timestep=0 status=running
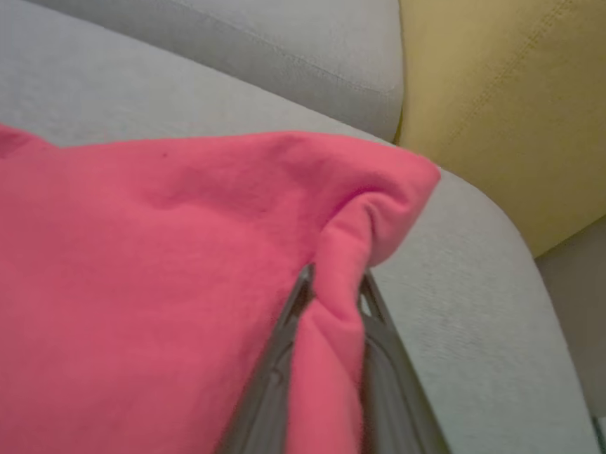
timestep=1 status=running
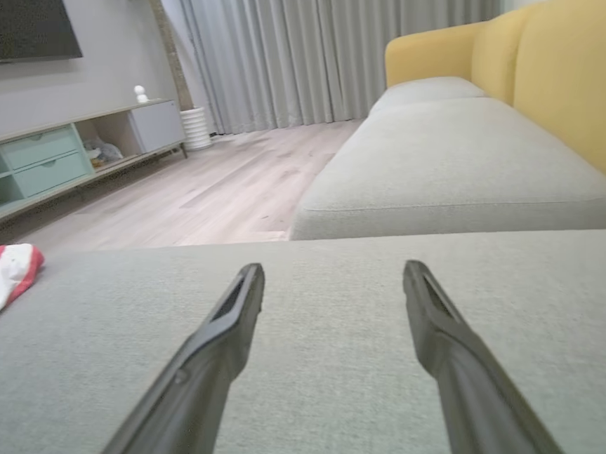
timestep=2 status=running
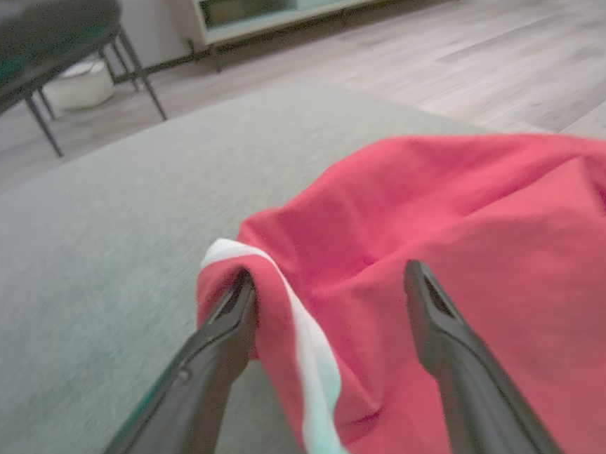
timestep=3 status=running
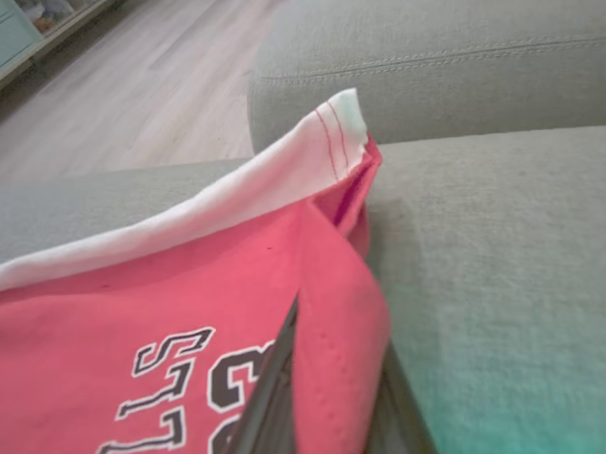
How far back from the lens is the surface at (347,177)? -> 129 millimetres.
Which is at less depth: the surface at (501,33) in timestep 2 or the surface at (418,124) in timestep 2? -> The surface at (418,124) in timestep 2.
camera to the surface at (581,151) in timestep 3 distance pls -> 143 millimetres.
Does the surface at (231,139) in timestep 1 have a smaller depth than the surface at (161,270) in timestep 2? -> No.
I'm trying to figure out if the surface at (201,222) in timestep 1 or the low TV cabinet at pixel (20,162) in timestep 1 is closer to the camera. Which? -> The surface at (201,222) in timestep 1.
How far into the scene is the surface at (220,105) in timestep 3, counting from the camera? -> 1123 millimetres.
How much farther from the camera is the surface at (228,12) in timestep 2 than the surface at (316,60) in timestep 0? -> 1423 millimetres.
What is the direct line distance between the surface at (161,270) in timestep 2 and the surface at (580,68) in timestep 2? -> 1736 millimetres.
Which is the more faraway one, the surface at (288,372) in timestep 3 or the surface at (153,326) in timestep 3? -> The surface at (153,326) in timestep 3.
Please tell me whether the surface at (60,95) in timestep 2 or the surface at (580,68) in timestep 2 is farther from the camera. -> The surface at (60,95) in timestep 2.
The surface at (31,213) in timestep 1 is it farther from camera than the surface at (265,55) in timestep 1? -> No.
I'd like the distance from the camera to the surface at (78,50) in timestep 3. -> 2150 millimetres.
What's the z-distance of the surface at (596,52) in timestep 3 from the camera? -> 250 millimetres.
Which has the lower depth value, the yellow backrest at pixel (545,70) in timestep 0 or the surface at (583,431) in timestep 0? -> The surface at (583,431) in timestep 0.
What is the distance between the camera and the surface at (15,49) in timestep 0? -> 240 millimetres.
